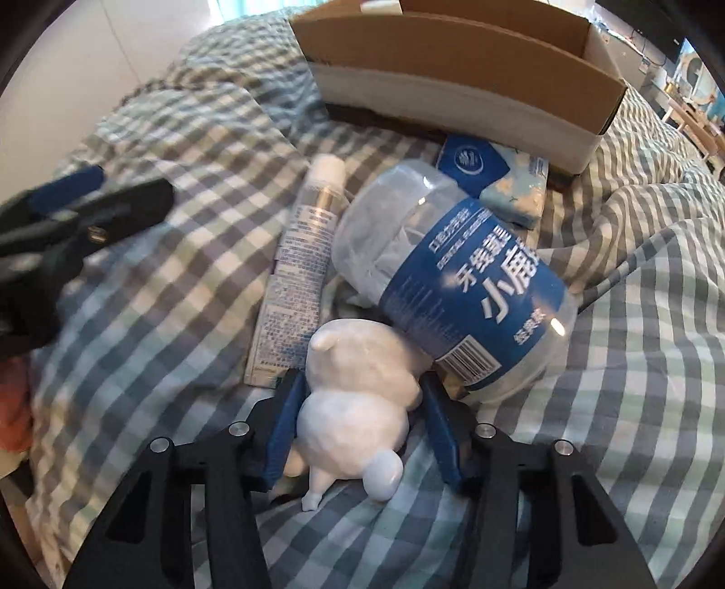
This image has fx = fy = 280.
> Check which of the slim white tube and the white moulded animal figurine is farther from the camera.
the slim white tube
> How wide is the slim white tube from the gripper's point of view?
2.7 cm
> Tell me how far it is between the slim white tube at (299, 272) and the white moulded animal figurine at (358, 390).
6.5 cm
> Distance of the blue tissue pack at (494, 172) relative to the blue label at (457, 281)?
11.2 cm
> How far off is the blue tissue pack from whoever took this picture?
15.1 cm
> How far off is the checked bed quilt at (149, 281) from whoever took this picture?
10.8 cm
